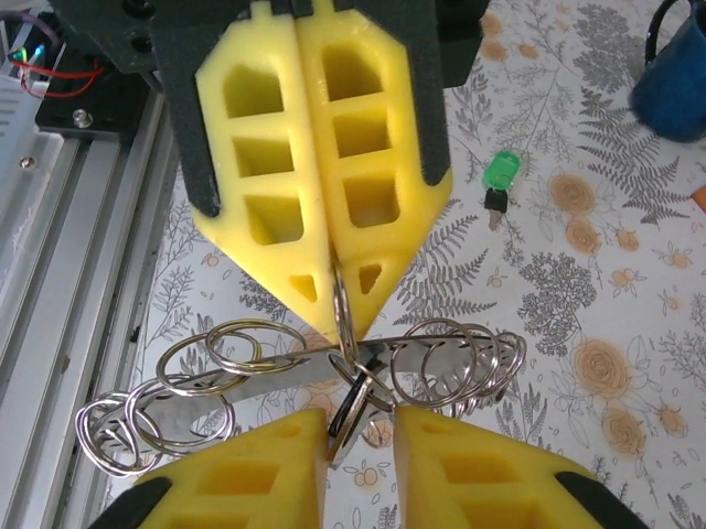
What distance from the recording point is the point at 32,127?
325 millimetres

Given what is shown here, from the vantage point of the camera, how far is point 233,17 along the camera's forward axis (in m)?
0.078

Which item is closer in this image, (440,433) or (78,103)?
(440,433)

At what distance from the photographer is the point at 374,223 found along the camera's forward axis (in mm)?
93

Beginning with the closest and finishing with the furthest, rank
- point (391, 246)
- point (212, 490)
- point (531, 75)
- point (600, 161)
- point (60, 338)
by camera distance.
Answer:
point (212, 490), point (391, 246), point (60, 338), point (600, 161), point (531, 75)

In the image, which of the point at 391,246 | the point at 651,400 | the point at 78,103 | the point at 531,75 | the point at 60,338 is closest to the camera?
the point at 391,246

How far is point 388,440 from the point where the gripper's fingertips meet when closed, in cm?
18.3

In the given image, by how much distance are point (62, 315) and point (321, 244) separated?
0.261m

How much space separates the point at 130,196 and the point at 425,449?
310 millimetres

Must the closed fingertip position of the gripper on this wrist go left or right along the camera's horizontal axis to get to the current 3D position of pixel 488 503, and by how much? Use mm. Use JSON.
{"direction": "right", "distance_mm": 17}

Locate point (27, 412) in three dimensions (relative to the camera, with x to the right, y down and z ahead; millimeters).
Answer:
(-189, 85, 244)

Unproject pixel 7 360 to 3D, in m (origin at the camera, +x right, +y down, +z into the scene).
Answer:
(-0.209, 0.058, 0.255)

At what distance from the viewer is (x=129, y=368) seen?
0.881ft

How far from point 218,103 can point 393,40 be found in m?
0.034

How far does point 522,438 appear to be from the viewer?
0.888 feet

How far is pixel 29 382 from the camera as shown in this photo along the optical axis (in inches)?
9.88

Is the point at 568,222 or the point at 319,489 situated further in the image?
the point at 568,222

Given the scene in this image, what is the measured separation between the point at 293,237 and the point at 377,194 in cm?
2.1

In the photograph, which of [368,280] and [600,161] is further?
[600,161]

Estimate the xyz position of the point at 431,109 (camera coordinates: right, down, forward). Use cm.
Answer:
(1.4, -2.9, 8.2)

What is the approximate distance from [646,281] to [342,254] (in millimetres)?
339

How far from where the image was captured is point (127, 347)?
0.897 ft

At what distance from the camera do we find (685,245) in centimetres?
35.3

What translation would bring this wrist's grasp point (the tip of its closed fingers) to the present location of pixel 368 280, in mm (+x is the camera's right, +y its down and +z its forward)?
(1, -32, -4)

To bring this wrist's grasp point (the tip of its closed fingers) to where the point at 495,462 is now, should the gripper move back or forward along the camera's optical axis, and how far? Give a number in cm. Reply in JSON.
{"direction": "back", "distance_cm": 2.4}

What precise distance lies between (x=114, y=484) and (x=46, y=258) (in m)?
0.153

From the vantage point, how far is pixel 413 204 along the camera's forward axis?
0.084 meters
